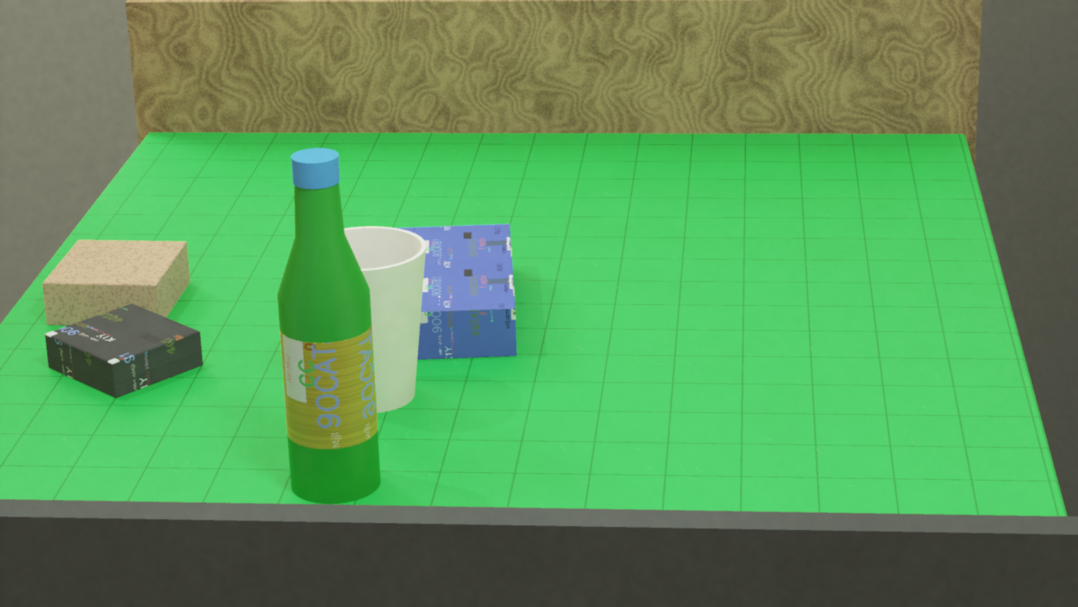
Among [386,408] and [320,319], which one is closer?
[320,319]

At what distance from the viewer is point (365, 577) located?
48.13 inches

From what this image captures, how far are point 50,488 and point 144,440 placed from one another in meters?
0.089

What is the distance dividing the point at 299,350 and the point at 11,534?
0.314 meters

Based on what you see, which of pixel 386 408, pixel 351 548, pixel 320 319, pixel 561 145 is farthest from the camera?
pixel 561 145

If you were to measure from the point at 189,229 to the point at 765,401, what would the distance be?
607 mm

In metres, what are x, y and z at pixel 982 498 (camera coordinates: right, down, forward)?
(0.289, 0.127, 1.525)

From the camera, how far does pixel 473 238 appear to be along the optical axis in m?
1.886

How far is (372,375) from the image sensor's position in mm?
1531

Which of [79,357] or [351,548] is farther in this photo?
[79,357]

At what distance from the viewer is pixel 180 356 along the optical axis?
1742 mm

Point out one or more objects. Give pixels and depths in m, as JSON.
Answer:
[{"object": "box", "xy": [124, 350], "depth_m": 1.719}]

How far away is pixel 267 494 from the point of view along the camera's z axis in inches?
61.31

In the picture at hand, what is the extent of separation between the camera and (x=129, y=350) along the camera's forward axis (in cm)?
171.8

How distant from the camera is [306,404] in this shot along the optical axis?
151.7cm

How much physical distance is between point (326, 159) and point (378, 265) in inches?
9.33

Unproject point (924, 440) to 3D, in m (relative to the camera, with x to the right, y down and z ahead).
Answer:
(0.265, 0.094, 1.608)

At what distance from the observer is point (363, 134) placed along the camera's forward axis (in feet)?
7.471
